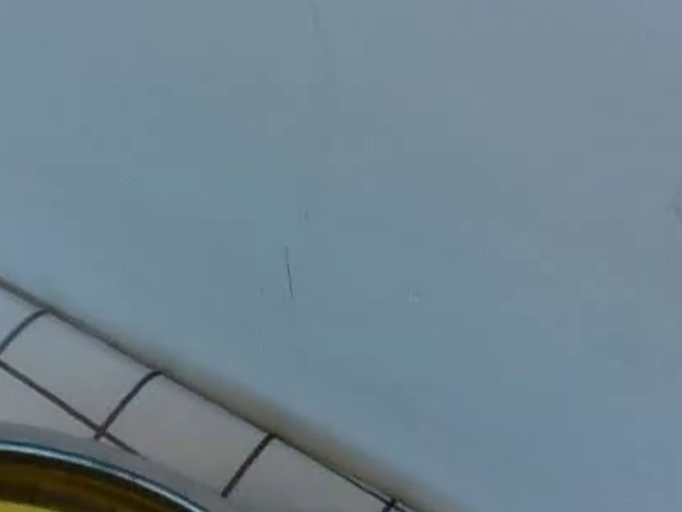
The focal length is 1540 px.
Camera-to-surface at column 364, row 0 range, in metres?
=> Estimated at 0.359 meters.
What's the z-distance of the surface at column 313, row 221 from the camera, in metres?
=> The camera is 0.441 meters from the surface at column 313, row 221.
distance from camera to the surface at column 135, row 261, in metres?
=> I'd estimate 0.498 meters.
